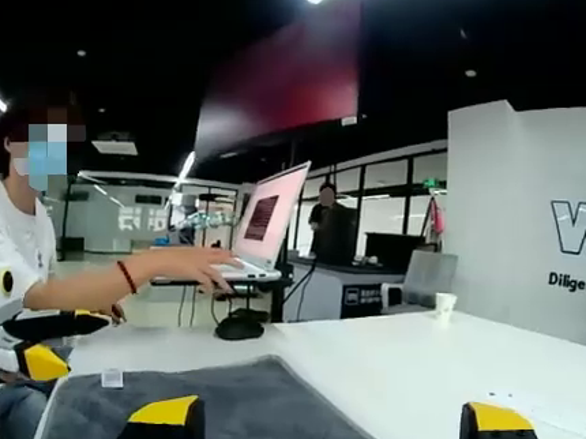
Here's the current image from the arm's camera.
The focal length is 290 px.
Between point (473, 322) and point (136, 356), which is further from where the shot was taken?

point (473, 322)

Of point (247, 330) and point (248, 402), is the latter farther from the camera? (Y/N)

N

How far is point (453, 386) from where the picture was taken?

12.5 inches

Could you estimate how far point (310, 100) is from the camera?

21.6 inches

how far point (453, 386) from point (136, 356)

19.4 inches

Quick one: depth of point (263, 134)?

26.0 inches

